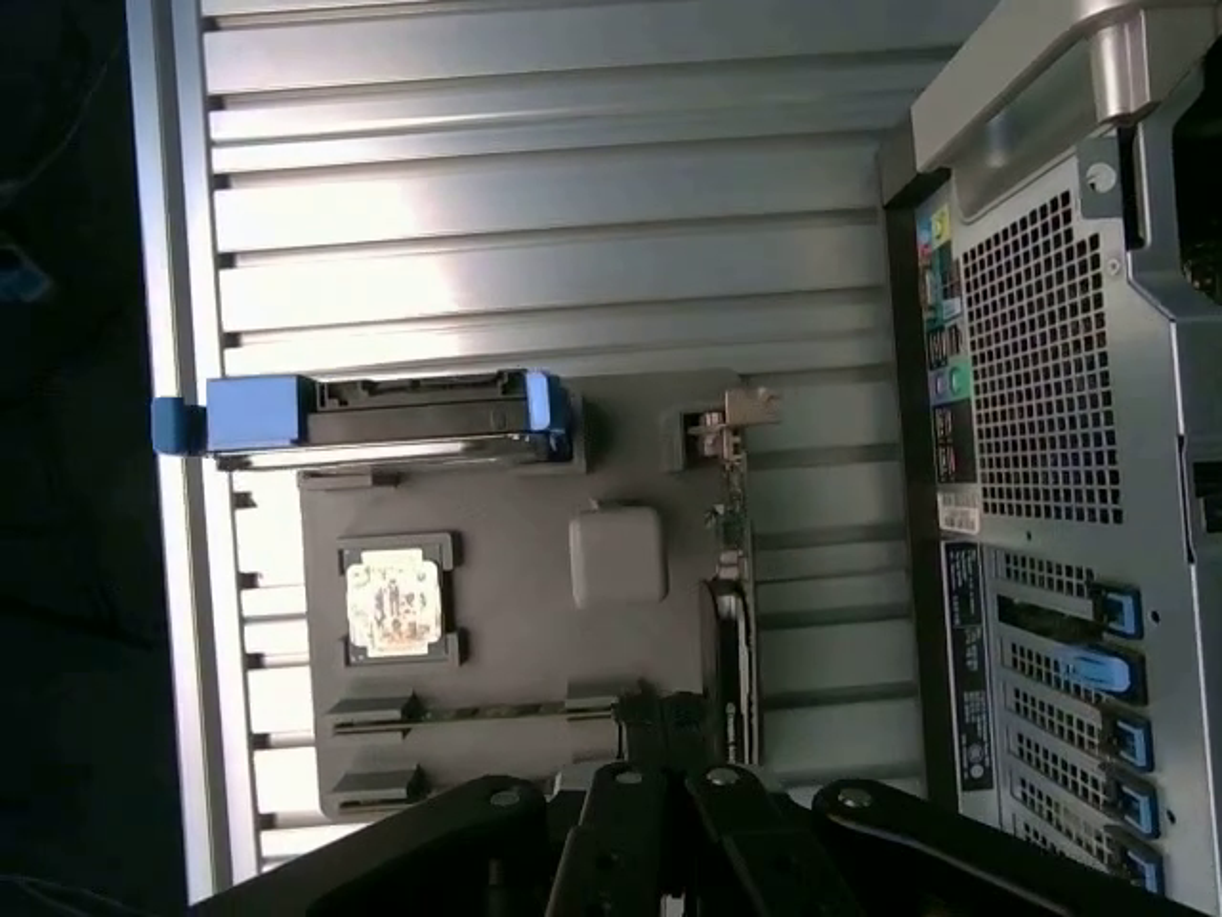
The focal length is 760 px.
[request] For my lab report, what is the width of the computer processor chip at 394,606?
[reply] about 4.4 cm
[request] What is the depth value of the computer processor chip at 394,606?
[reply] about 34.9 cm
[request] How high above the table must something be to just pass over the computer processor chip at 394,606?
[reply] about 2.2 cm
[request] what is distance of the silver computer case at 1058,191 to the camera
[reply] about 24.9 cm
